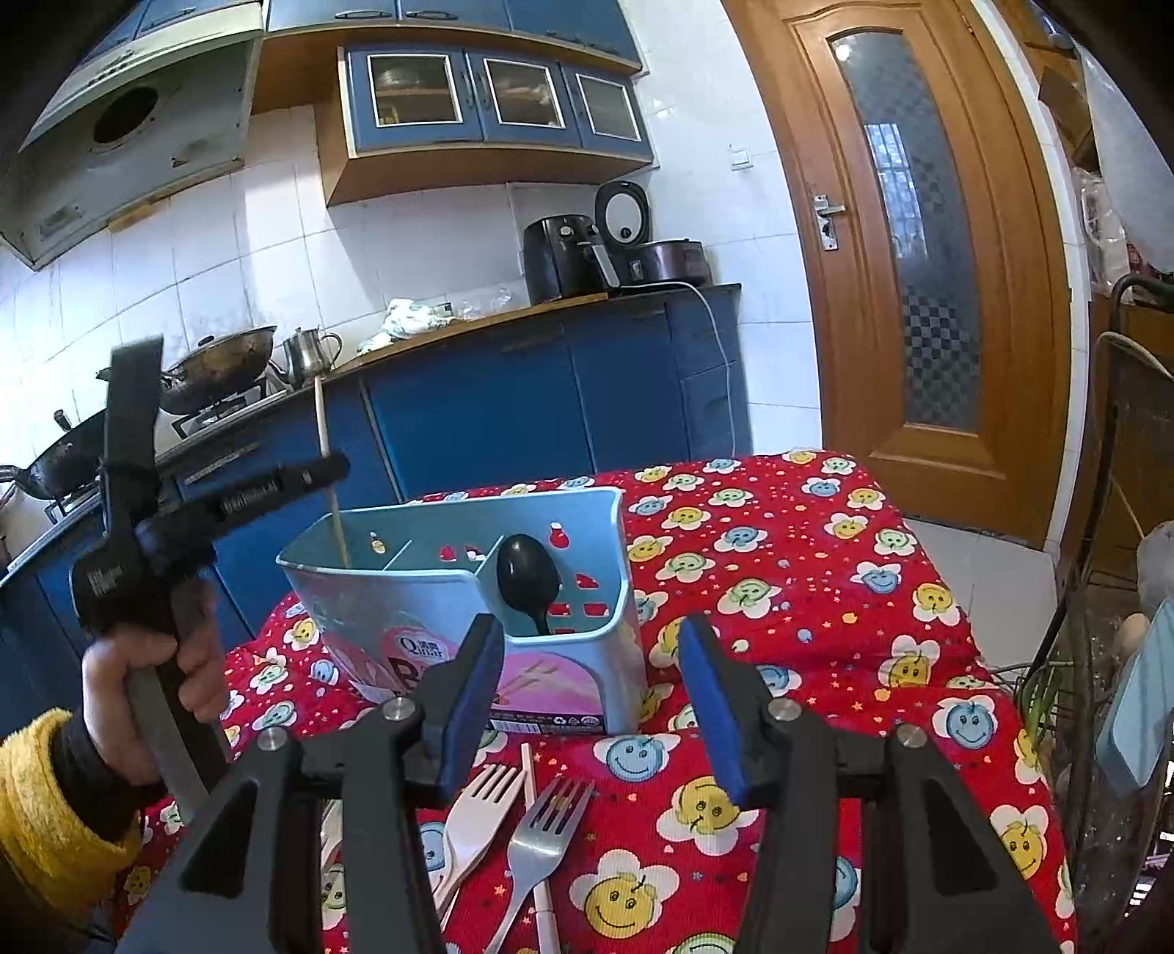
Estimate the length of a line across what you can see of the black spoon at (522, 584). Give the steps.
Actual size ≈ 3.1 cm
Edge pixels: (497, 584), (560, 584)
Size in the image = 560 − 497 = 63 px
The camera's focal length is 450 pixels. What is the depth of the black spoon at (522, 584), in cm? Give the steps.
Depth = focal length × actual size ÷ size in the image = 450 × 3.1 ÷ 63 = 22.1 cm
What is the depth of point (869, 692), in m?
0.187
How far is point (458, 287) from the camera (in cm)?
124.6
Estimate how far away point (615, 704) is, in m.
0.197
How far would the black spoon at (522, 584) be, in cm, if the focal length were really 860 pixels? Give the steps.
Depth = focal length × actual size ÷ size in the image = 860 × 3.1 ÷ 63 = 42.3 cm
